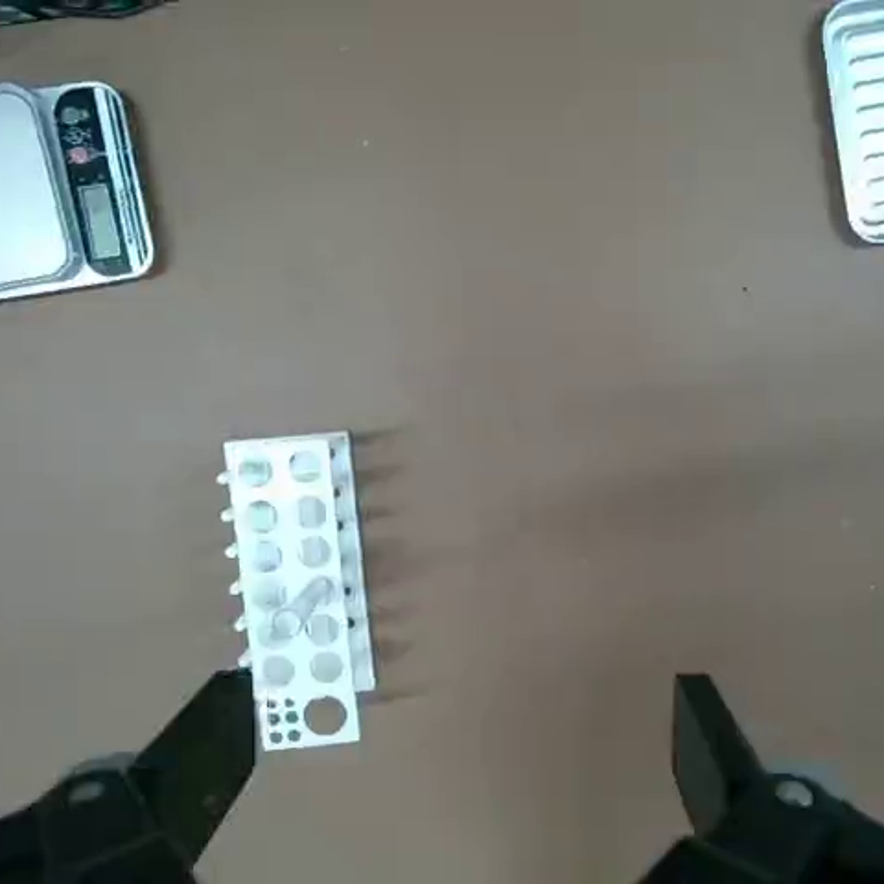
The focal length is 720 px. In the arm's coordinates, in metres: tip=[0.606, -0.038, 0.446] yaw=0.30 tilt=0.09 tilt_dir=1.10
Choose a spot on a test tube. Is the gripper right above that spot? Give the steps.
Test tube: pixel (304, 608)
Going straight down, the gripper lands at: (473, 478)
Offset right in the picture ≈ -0.121 m
Offset up in the picture ≈ -0.084 m
Picture right, in the arm's axes = (cos(yaw), sin(yaw)) = (cos(0.30), sin(0.30)) = (0.955, 0.296)
Picture up, in the arm's axes = (-sin(yaw), cos(yaw)) = (-0.296, 0.955)
Move = offset right * picture right + offset up * picture up = -0.121 * (0.955, 0.296) + (-0.084) * (-0.296, 0.955) = (-0.091, -0.116) m
Goal = tip + move = (0.606, -0.038) + (-0.091, -0.116) = (0.515, -0.154) m
Length of the move = sqrt((-0.091)^2 + (-0.116)^2) = 0.147 m
Lined up (within 0.02 m)? 0.147 >= 0.02, so no
